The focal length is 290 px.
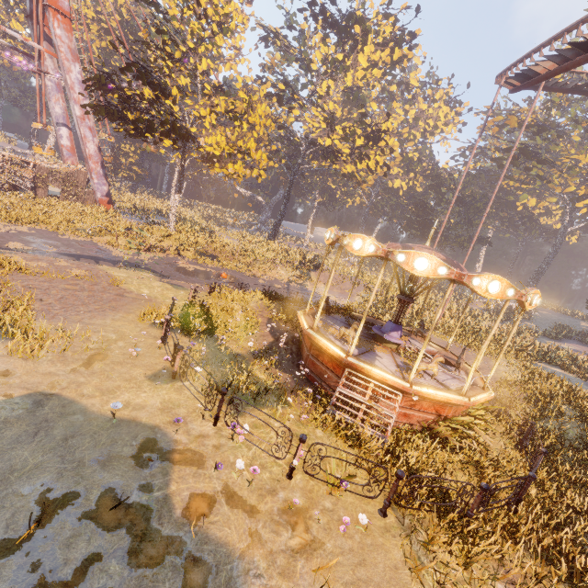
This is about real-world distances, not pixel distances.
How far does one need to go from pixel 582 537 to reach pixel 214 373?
9872 millimetres

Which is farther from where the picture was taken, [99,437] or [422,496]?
[422,496]

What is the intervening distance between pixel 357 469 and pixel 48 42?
4297 centimetres

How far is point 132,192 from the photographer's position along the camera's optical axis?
182ft

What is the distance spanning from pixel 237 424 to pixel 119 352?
14.2 ft

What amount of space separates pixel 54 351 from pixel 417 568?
9.10 meters

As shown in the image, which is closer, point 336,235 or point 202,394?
point 202,394

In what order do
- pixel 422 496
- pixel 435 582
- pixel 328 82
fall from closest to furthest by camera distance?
pixel 435 582
pixel 422 496
pixel 328 82

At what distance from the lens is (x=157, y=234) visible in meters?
24.7

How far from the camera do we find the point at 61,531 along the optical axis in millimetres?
4043

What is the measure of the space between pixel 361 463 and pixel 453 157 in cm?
6555

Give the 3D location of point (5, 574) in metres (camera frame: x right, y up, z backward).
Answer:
(-3.42, -3.33, -3.48)

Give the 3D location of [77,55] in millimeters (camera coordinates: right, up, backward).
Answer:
(-18686, 20590, -25391)

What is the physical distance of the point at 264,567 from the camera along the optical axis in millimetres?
4387

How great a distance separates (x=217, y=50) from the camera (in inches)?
835

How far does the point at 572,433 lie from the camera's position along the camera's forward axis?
449 inches

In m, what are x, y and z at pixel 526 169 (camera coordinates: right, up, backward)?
(28.39, 15.18, -35.84)

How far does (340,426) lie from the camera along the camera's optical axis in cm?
831

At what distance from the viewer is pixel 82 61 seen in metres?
45.4

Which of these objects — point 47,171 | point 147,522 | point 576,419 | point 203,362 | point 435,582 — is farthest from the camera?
point 47,171

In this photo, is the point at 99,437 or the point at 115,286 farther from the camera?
the point at 115,286

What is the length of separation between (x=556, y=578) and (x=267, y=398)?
667 centimetres

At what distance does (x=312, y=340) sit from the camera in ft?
35.3
